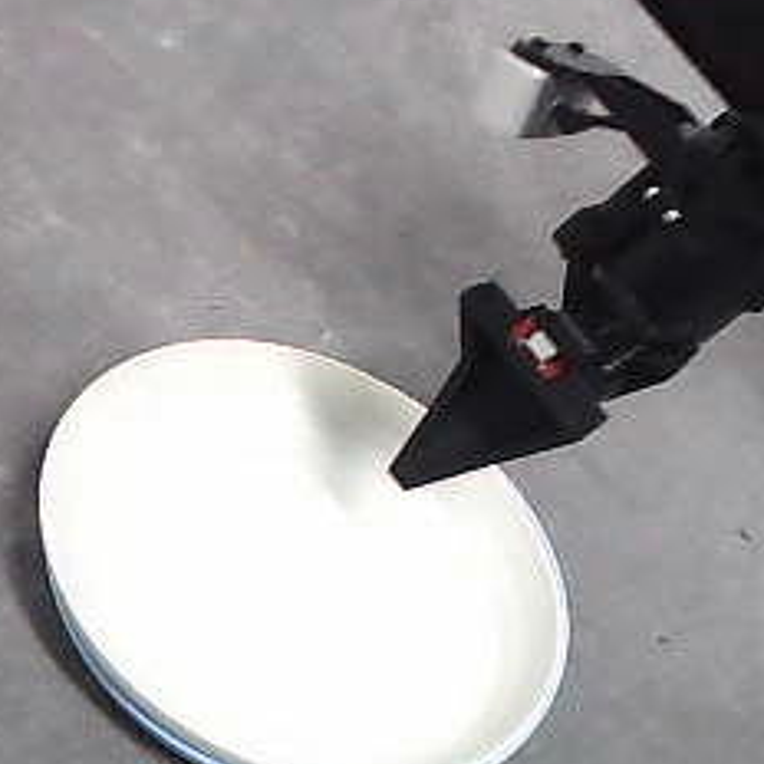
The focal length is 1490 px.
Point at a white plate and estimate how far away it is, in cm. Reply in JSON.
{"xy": [337, 637], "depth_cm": 54.7}
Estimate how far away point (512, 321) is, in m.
0.51
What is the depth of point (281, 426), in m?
0.60
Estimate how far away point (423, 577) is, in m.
0.57
